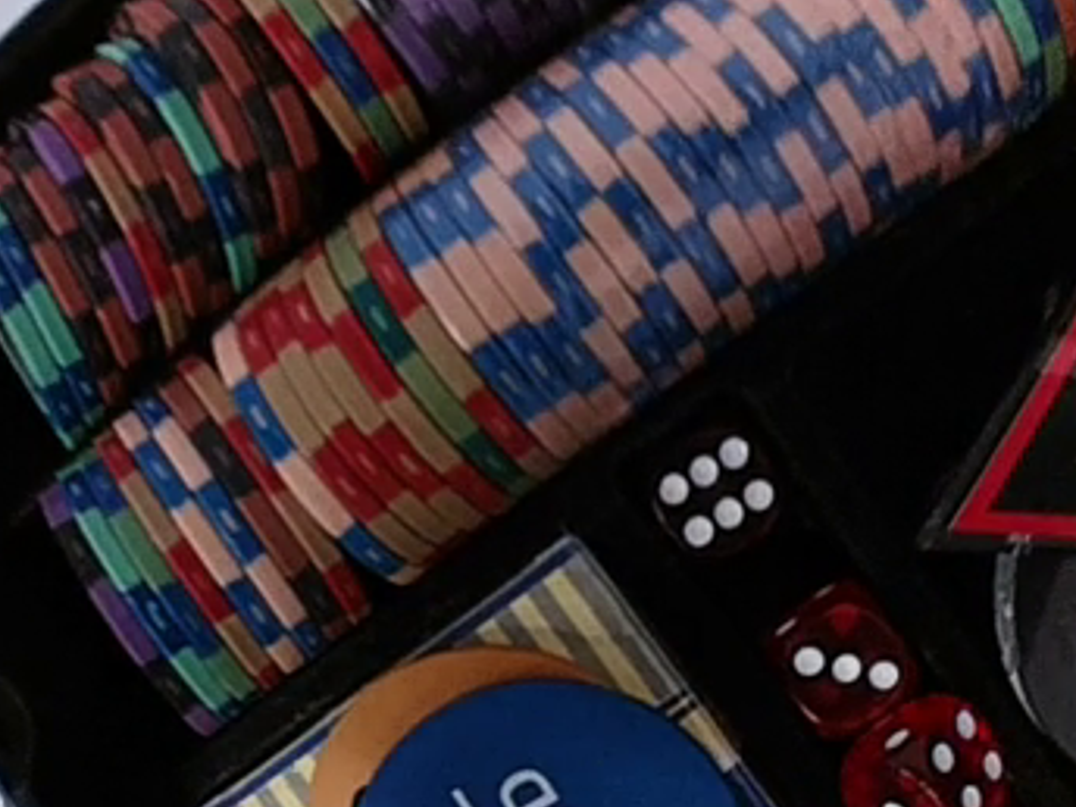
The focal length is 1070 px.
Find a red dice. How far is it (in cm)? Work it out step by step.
Pixel: (849, 667)
Edge pixels: (802, 609), (881, 714)
Span in the image = sqrt((881 - 802)^2 + (714 - 609)^2) = 131 px
True span ≈ 1.7 cm
Distance from the camera = focal length * true span / span in the image = 1070 * 1.7 / 131 = 13.9 cm
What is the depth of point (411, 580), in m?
0.130
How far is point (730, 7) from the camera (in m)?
0.103
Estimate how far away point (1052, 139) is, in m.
0.118
